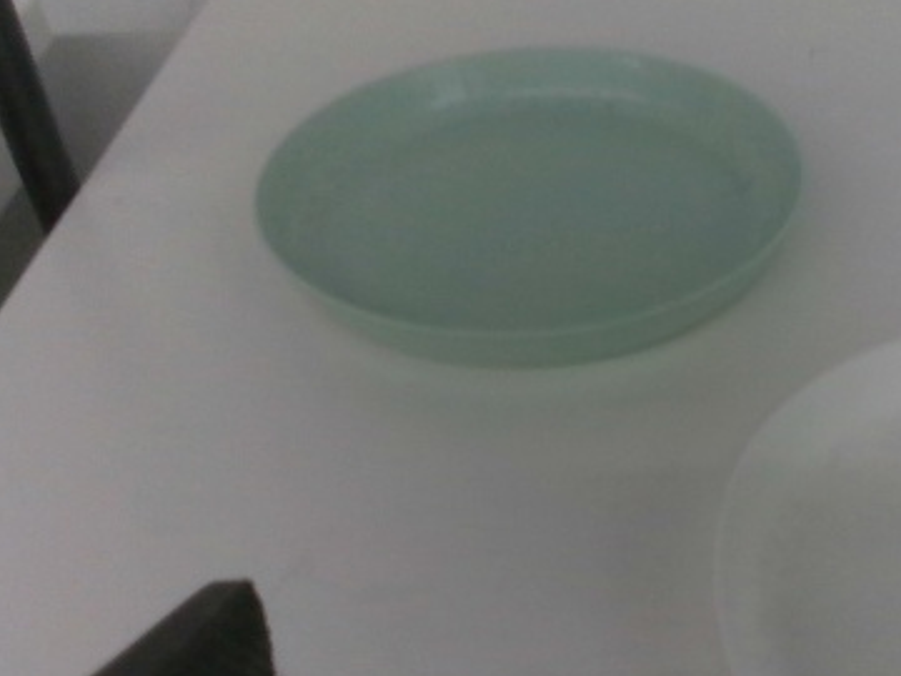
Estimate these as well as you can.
**Question:** Tell me whether the dark pole @ x=3, y=58 sits left of the fingers.
**Answer:** Yes.

**Question:** Along the direction of approach, how far does the dark pole @ x=3, y=58 lie ahead of the tips? Answer in a sentence.
**Answer:** The forward distance from the fingertips along the gripper's axis to the dark pole @ x=3, y=58 is 30.4 cm.

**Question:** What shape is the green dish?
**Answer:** It is round and shallow with a low raised rim.

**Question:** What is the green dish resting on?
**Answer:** A pale tabletop

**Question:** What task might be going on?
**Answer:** Possibly handling dishes on a table

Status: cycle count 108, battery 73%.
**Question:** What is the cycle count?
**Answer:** 108 cycles

